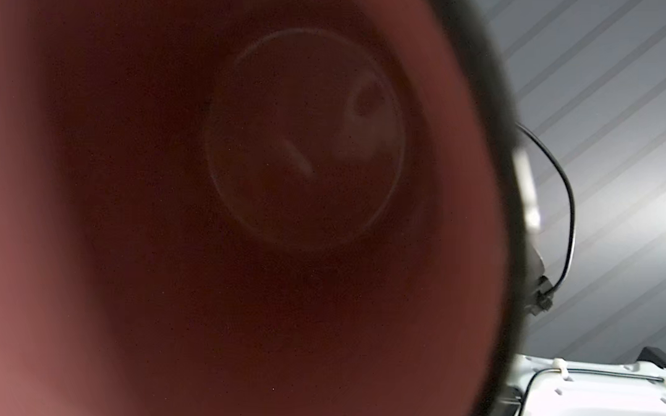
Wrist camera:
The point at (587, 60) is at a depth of 64.4 cm.
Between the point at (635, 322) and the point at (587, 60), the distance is 37.1 cm.
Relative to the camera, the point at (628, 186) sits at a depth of 64.5 cm.
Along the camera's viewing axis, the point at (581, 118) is 64.7 cm out.
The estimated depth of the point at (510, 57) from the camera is 65.2 cm.
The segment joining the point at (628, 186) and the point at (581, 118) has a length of 11.6 cm.
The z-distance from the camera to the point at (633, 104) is 64.1 cm.
